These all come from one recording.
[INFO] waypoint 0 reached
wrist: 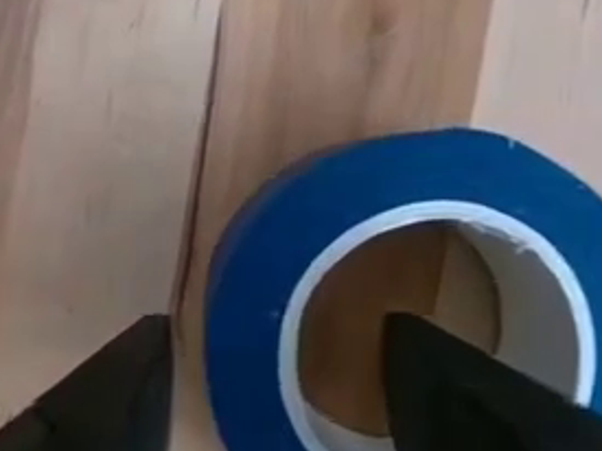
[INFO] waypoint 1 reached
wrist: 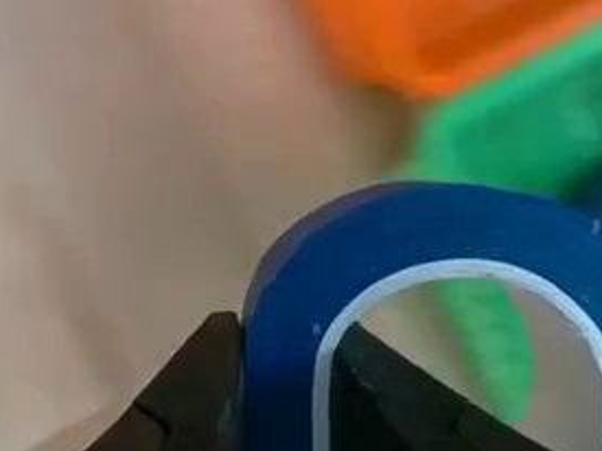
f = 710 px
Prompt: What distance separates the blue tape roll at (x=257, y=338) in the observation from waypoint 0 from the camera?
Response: approx. 0.092 m

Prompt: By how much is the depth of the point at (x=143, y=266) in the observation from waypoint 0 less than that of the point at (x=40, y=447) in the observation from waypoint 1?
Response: 0.057 m

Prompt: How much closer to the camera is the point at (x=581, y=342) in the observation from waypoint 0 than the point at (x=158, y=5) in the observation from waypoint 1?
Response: 0.082 m

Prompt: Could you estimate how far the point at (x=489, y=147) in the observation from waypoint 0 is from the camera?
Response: approx. 0.096 m

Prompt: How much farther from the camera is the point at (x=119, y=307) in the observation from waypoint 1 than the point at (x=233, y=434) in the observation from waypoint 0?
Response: 0.083 m

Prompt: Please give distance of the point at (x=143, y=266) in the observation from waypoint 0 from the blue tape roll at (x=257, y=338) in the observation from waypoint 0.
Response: approx. 0.029 m

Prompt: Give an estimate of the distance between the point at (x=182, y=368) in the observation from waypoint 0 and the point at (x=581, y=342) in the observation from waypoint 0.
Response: approx. 0.059 m

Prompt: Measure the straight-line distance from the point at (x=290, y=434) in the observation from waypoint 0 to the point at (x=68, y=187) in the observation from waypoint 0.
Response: approx. 0.051 m

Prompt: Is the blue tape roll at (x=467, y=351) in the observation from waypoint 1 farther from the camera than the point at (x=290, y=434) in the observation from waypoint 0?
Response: yes

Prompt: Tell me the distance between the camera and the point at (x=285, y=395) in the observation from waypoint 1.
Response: approx. 0.095 m

